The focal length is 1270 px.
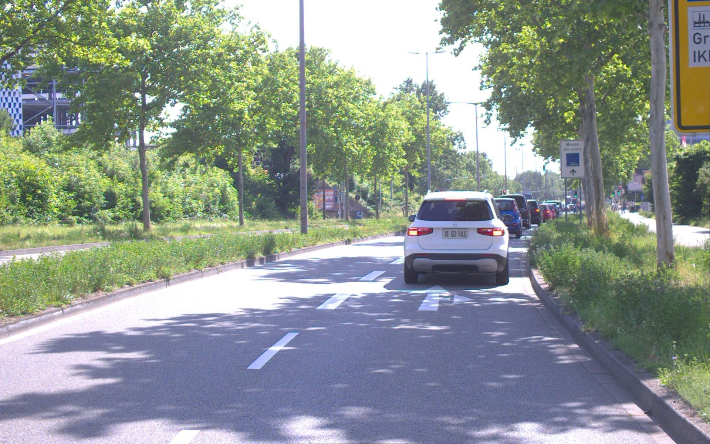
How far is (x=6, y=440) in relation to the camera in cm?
805

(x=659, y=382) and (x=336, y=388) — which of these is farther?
(x=336, y=388)

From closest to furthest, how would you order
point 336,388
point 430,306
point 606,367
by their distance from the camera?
point 336,388 < point 606,367 < point 430,306

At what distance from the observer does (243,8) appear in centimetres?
5287

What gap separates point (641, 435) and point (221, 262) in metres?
16.8

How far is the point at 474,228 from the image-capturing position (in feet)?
69.5

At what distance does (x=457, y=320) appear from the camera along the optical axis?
16.0 metres

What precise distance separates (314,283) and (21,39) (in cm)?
2133

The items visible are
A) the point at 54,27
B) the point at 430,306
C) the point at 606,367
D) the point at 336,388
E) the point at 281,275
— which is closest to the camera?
the point at 336,388

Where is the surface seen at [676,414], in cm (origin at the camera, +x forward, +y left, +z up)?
(833, -213, -129)

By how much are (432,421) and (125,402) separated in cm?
240

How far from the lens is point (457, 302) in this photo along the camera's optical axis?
61.7 ft

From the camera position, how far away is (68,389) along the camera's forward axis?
398 inches

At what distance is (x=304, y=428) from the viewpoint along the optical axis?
8546 millimetres

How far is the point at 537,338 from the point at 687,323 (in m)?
3.20

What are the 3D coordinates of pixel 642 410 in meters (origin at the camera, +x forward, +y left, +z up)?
(9.41, -2.15, -1.42)

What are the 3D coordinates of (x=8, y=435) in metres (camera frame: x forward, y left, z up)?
(8.18, 2.22, -1.40)

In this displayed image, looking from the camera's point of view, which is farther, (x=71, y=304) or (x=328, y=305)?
(x=328, y=305)

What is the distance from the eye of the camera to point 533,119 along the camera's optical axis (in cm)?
6111

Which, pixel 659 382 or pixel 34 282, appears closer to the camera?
pixel 659 382

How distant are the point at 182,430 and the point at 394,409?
1.66 m

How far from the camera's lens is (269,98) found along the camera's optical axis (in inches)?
2524

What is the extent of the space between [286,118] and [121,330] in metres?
55.9
